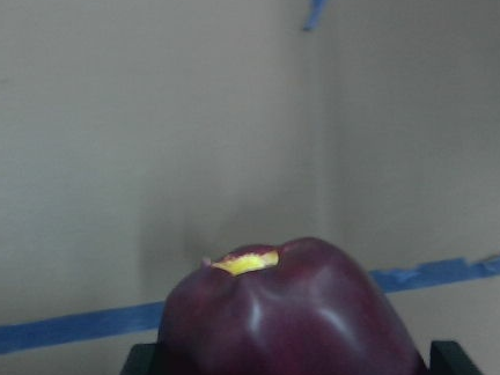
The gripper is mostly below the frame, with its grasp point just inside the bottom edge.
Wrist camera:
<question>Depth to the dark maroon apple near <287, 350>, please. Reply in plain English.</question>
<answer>The camera is 0.132 metres from the dark maroon apple near <287, 350>.</answer>
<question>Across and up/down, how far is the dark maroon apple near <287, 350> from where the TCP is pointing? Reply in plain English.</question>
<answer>Needs 0.003 metres to the left and 0.016 metres up to point at the dark maroon apple near <287, 350>.</answer>
